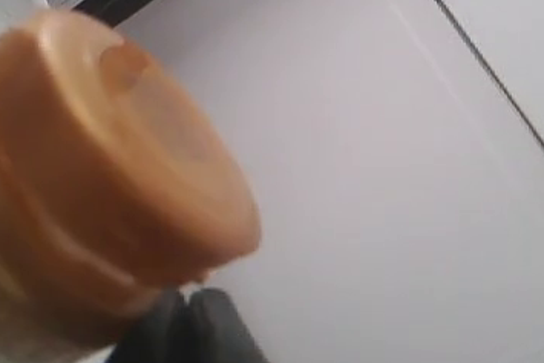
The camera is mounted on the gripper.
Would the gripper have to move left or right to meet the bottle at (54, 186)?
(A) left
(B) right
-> (A) left
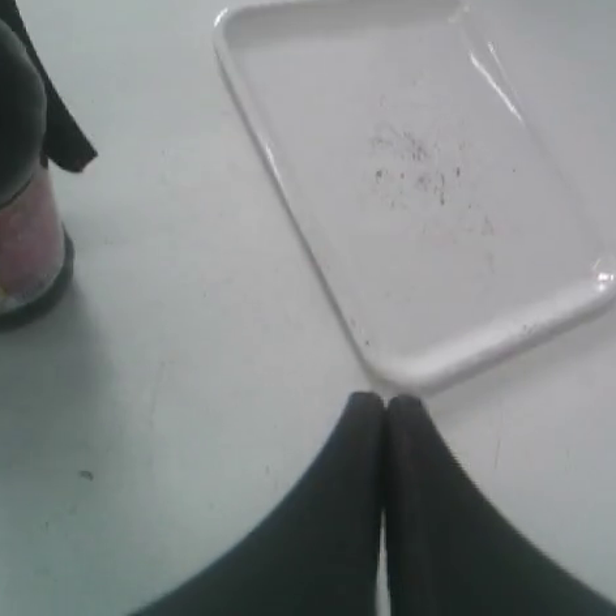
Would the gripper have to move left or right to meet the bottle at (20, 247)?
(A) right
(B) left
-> (B) left
